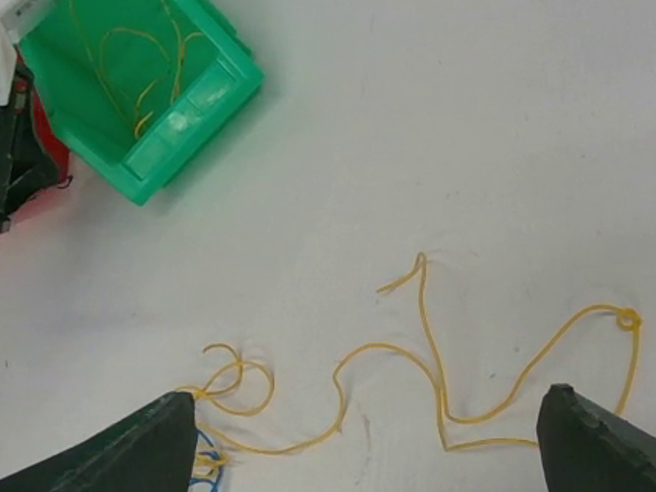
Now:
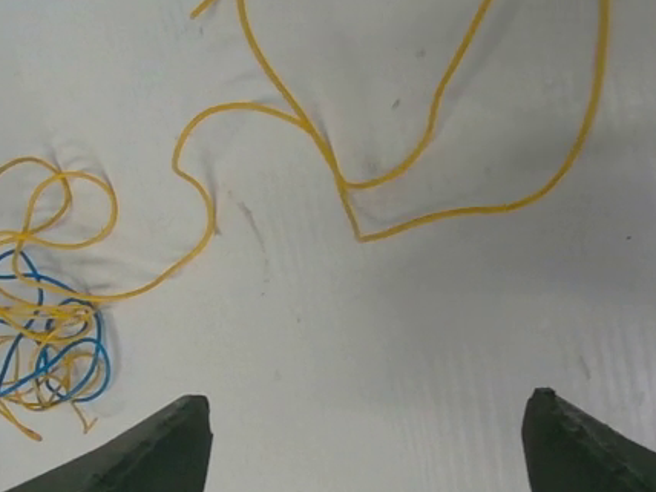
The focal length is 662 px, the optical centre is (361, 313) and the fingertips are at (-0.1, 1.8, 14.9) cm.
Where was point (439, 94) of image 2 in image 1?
[521, 376]
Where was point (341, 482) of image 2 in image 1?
out of view
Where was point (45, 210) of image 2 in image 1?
[218, 385]
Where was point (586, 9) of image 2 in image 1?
[624, 350]
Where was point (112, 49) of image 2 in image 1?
[315, 297]
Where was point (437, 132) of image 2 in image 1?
[514, 400]
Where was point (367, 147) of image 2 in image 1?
[465, 398]
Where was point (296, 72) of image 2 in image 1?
[433, 340]
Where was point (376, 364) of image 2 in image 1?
out of view
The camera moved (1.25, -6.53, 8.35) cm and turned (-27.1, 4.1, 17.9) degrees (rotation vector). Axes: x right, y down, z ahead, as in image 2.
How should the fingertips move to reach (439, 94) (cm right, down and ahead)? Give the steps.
Same point in image 1: (521, 376)
Lens distortion: small
With the camera's turn undone = (521, 376) rotated by (27.1, -4.1, -17.9) degrees = (444, 6)
Shift in y = 6 - 94 = -88 px
Pixels from centre = 6 - 313 = -307 px
Depth = (focal length × move down - pixels from centre × move ahead) / shift = (662 × (-6.53) - (-307) × 8.35) / (-88) = (-4322.86 - (-2563.45)) / (-88) = -1759.41 / (-88) = 20.0 cm
Right of the camera = (x - centre x) × depth / focal length = (439 - 361) × 20.0 / 662 = 2.4 cm
Down from the camera = (y - centre y) × depth / focal length = (94 - 313) × 20.0 / 662 = -6.6 cm
From the fingertips = (right, down, depth) - fingertips = (2.4, -6.6, 20.0) - (-0.1, 1.8, 14.9) = (2.5, -8.4, 5.1) cm
Is that point where the fingertips would close? no
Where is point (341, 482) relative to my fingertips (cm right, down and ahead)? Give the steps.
Same point in image 1: out of view, so can't triangulate
Estimated depth ≈ 26.2 cm
Right of the camera = (x - centre x) × depth / focal length = (341 - 361) × 26.2 / 662 = -0.8 cm
Down from the camera = (y - centre y) × depth / focal length = (482 - 313) × 26.2 / 662 = 6.7 cm
From the fingertips = (right, down, depth) - fingertips = (-0.8, 6.7, 26.2) - (-0.1, 1.8, 14.9) = (-0.7, 4.9, 11.3) cm
Is that point where the fingertips would close? no
